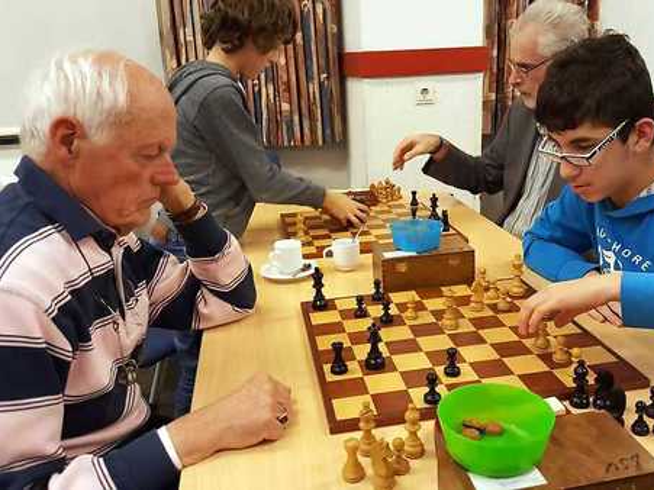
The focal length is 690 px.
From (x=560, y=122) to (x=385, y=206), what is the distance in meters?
1.20

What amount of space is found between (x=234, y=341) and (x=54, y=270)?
1.69ft

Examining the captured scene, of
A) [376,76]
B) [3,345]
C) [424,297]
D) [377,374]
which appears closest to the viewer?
[3,345]

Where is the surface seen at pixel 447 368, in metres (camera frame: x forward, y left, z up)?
(1.32, -0.23, -0.24)

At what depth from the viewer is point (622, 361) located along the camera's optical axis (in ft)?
4.40

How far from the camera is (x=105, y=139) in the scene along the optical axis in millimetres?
1203

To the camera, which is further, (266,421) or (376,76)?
(376,76)

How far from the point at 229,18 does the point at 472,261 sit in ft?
3.87

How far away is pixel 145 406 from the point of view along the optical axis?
1.48m

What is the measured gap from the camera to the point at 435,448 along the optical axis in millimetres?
1062

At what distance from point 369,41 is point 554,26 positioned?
1.37 metres

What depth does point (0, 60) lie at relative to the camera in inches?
148

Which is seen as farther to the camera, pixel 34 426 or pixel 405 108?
pixel 405 108

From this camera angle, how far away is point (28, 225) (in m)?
1.20

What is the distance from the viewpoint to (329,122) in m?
3.87

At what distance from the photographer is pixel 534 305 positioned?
4.25ft

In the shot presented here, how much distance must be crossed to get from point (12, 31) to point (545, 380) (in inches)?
137

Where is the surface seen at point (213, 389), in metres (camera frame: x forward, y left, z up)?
(1.38, 0.22, -0.29)

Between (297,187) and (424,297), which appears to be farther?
(297,187)

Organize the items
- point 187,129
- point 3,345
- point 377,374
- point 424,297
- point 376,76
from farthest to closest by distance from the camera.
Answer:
point 376,76
point 187,129
point 424,297
point 377,374
point 3,345

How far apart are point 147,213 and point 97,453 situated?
461mm

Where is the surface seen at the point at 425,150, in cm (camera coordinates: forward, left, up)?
(261, -38, 36)

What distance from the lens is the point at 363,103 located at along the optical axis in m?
3.52
